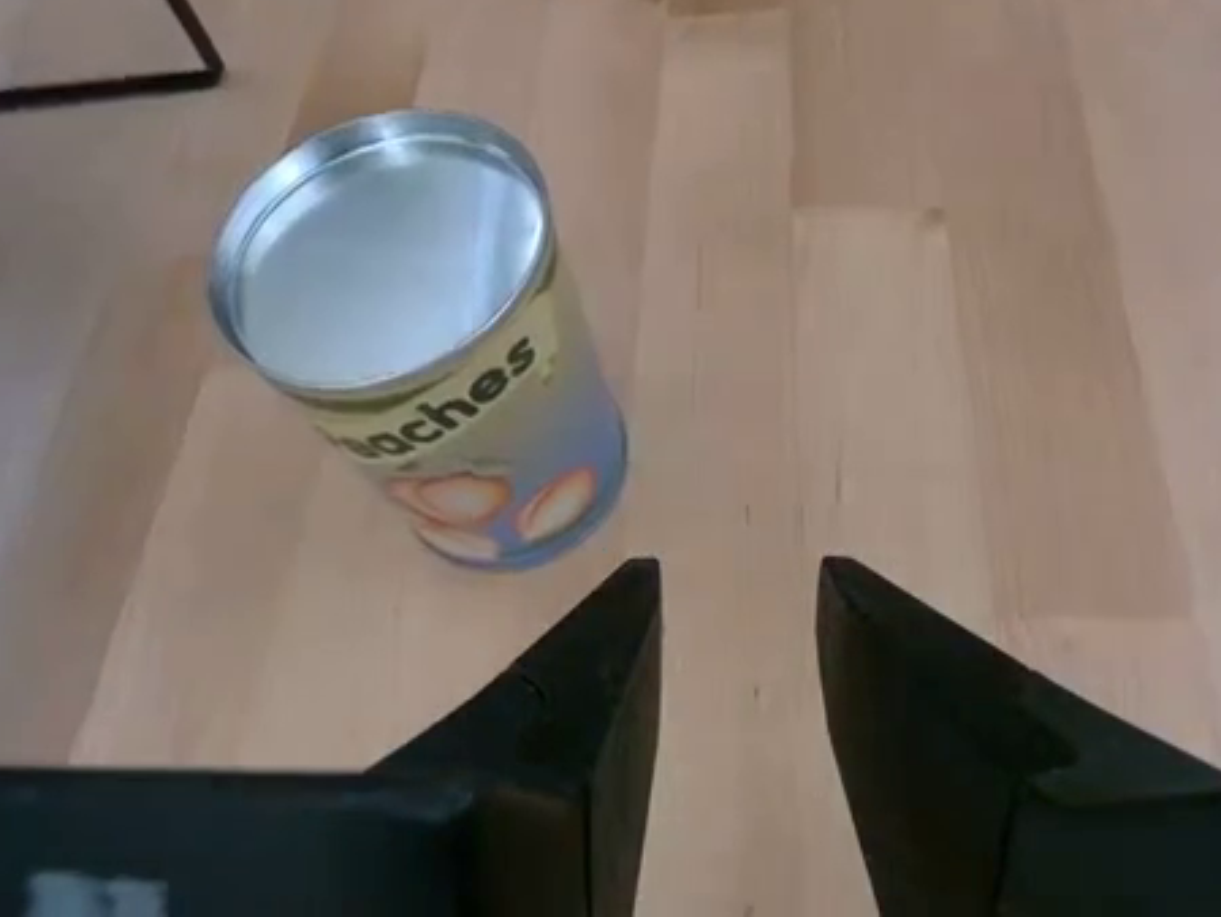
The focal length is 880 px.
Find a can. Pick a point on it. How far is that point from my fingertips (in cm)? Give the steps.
Where the fingertips would meet: at (735, 591), depth ≈ 11.0 cm
Can: at (430, 348), depth ≈ 15.5 cm
Ahead = object depth - fingertip depth = 15.5 - 11.0 = 4.5 cm
Right of the fingertips ≈ -5.0 cm
Down from the fingertips ≈ -3.5 cm
Distance = sqrt(ahead^2 + right^2 + down^2) = sqrt(4.5^2 + (-5.0)^2 + (-3.5)^2) = 7.6 cm
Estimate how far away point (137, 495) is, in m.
0.26
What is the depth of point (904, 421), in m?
0.24
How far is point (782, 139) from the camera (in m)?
0.30
